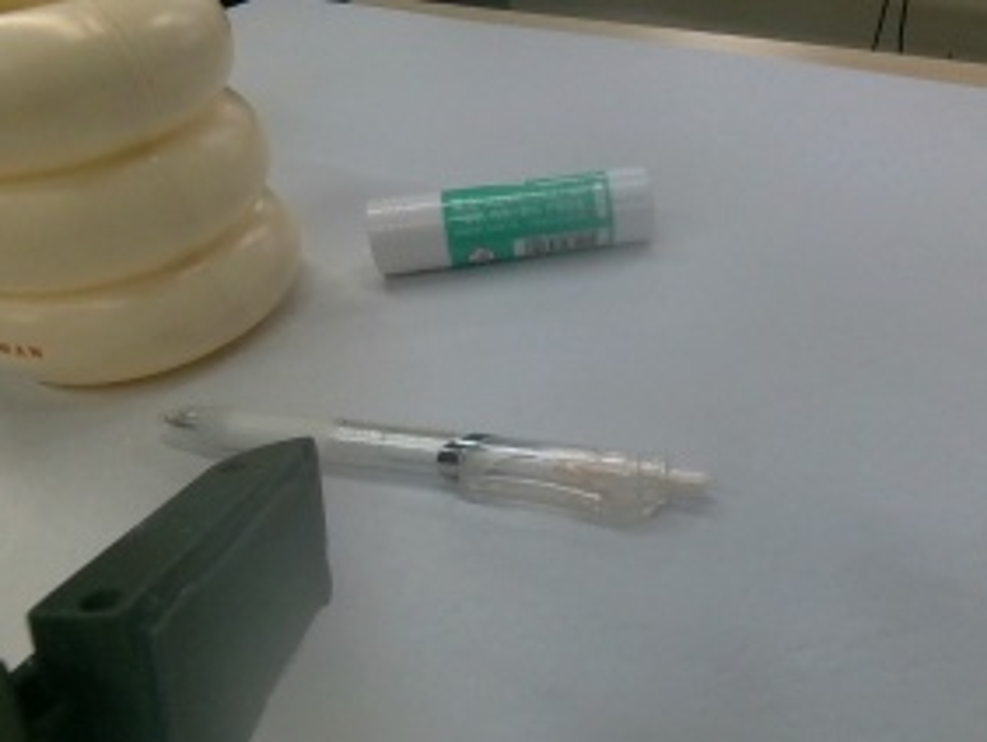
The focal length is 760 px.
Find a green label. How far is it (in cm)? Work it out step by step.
Position in the image: (537, 218)
Opposite edges: (446, 229), (609, 209)
Size in the image = √((609 - 446)² + (229 - 209)²) = 164 px
Physical size ≈ 5.5 cm
Distance from the camera = focal length · physical size / size in the image = 760 · 5.5 / 164 = 25.5 cm
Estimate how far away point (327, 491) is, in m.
0.189
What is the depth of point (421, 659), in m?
0.152
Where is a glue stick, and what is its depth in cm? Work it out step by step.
Position in the image: (474, 225)
Opposite edges: (369, 240), (650, 202)
Size in the image = √((650 - 369)² + (240 - 202)²) = 284 px
Physical size ≈ 9.5 cm
Distance from the camera = focal length · physical size / size in the image = 760 · 9.5 / 284 = 25.4 cm
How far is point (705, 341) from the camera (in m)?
0.224
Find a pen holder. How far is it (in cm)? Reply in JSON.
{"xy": [57, 138], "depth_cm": 17.9}
